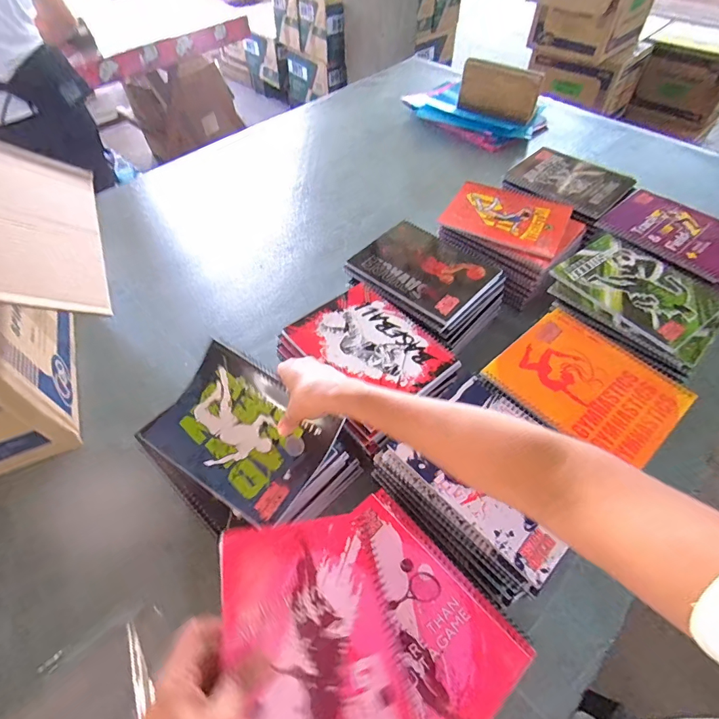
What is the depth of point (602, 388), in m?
0.492
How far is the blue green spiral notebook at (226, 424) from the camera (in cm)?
47.5
